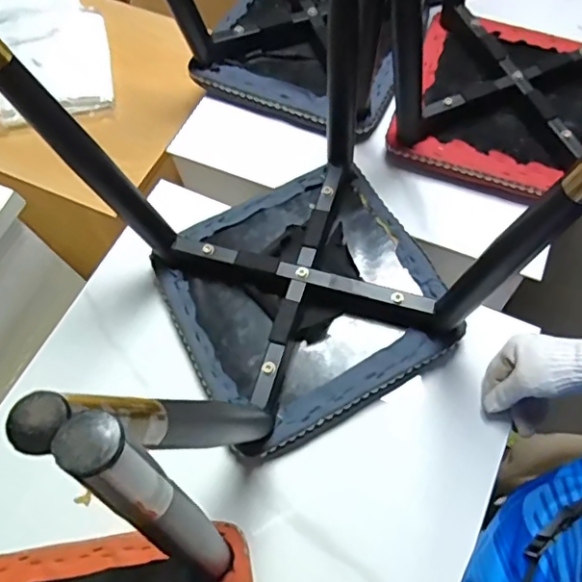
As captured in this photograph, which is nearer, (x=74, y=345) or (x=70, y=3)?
(x=74, y=345)

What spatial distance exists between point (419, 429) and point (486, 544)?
0.475 ft

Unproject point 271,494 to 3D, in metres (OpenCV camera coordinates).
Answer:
(-0.018, 0.219, 0.597)

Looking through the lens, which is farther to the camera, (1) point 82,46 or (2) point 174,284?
(1) point 82,46

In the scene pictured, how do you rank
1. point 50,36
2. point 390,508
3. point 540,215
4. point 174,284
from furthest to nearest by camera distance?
1. point 50,36
2. point 174,284
3. point 390,508
4. point 540,215

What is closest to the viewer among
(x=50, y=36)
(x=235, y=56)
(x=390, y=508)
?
(x=390, y=508)

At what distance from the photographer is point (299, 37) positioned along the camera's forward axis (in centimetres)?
80.7

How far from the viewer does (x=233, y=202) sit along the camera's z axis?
799 mm

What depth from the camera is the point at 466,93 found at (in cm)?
71.5

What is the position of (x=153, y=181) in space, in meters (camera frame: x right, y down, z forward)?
(-0.201, -0.164, 0.824)

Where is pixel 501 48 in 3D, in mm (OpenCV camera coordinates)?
(307, -353, 746)

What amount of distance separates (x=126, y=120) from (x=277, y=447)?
0.588m

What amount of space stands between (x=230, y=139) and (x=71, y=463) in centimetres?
70.9

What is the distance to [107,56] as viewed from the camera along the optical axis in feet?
3.082

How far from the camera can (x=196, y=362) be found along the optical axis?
0.646 metres

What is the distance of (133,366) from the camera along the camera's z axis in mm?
662

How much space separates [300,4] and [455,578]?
2.602ft

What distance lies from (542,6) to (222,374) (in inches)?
35.02

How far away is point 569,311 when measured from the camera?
1.627 meters

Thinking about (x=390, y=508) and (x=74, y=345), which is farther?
(x=74, y=345)

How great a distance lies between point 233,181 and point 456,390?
41.8cm

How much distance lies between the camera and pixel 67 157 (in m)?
0.513

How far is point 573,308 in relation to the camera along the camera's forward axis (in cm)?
162.3
